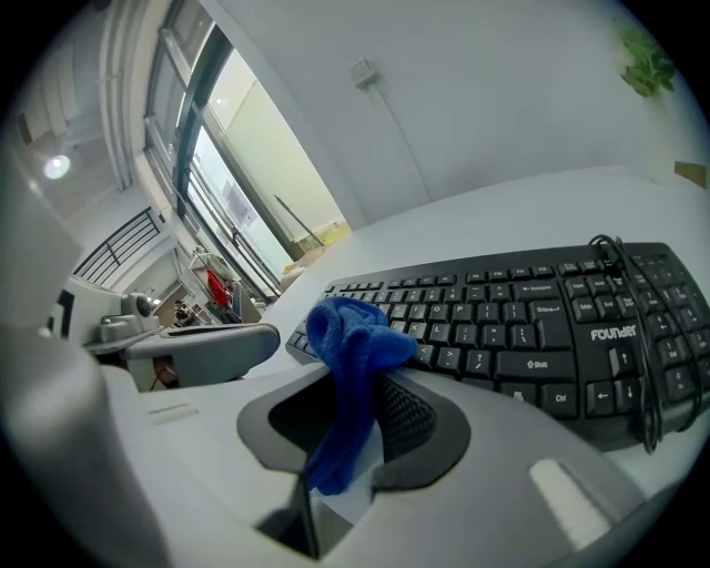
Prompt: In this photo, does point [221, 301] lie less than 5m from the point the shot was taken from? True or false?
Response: true

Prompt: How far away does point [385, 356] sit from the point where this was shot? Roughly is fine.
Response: Its depth is about 9cm.

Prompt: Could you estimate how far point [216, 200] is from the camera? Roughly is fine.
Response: Depth: 154cm.

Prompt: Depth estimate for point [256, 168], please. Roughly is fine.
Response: 111cm.

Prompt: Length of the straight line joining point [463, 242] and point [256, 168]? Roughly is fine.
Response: About 161cm, straight-line.

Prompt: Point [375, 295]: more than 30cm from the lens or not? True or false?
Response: false

